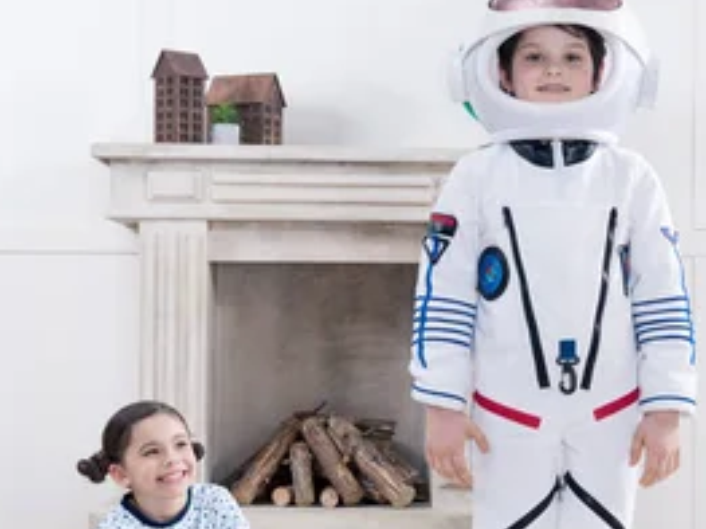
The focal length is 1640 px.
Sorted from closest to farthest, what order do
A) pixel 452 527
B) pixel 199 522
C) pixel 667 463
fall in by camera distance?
pixel 667 463
pixel 199 522
pixel 452 527

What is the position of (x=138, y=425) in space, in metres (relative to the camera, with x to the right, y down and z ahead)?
(-0.38, 0.28, 2.92)

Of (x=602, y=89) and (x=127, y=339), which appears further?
(x=127, y=339)

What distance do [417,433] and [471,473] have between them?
2.42 m

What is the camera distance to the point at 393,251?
14.1ft

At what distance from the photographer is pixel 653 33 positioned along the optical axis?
15.4 ft

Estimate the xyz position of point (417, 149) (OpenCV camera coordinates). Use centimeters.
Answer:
(17, -30, 430)

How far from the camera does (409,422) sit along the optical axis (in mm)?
4755

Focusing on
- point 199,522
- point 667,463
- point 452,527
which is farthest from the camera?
point 452,527

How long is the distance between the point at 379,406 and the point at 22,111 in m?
1.31

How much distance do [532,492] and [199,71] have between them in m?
2.41

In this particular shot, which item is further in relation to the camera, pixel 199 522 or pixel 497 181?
pixel 199 522

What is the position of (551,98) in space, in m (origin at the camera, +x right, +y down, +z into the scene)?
(0.28, -0.24, 2.32)

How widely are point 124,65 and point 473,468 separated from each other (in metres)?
2.64

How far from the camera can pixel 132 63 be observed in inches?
186

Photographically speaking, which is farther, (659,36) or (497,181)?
(659,36)

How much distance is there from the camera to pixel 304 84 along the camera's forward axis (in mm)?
4709

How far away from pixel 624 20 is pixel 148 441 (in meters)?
1.16

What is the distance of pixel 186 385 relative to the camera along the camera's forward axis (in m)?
4.25

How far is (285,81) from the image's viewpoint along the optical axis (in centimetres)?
471

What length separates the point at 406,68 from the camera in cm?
471

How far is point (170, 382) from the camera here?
14.0 ft

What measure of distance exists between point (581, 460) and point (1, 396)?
2754 millimetres
